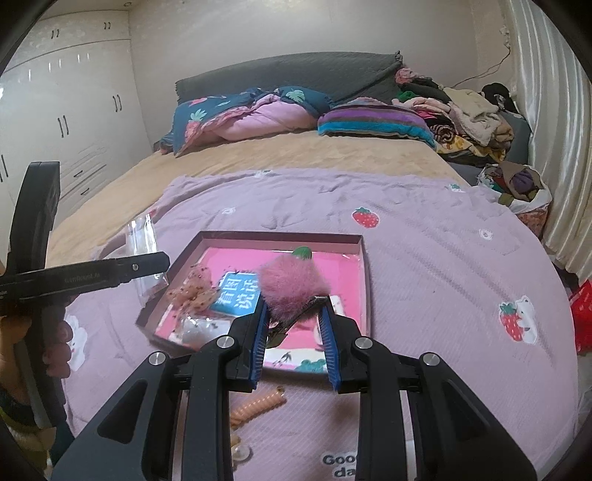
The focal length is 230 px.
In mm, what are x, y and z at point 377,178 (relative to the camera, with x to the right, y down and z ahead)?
(237, -186, 600)

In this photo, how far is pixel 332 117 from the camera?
104.4cm

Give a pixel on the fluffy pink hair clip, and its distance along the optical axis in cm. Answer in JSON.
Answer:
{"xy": [292, 283], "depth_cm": 10.8}

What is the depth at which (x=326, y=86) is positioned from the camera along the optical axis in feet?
5.152

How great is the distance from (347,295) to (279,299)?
0.738ft

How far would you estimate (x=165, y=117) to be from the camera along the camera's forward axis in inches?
81.24

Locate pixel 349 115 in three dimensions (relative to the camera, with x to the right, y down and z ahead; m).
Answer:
(0.283, -0.654, 1.006)

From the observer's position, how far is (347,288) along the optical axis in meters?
0.320

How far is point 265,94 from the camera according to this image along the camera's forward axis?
3.918 feet

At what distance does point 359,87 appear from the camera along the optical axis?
1.522 metres

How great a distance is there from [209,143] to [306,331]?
52.11 inches

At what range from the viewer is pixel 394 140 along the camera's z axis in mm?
959

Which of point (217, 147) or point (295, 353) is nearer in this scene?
point (295, 353)

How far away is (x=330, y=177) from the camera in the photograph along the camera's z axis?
62.0 cm

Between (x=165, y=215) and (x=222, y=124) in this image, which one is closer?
(x=165, y=215)

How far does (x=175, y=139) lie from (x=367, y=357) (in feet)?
5.057

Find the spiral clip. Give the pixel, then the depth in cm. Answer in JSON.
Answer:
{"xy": [259, 405], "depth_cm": 19.3}

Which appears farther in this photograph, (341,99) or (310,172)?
(341,99)

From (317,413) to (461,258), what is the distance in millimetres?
335
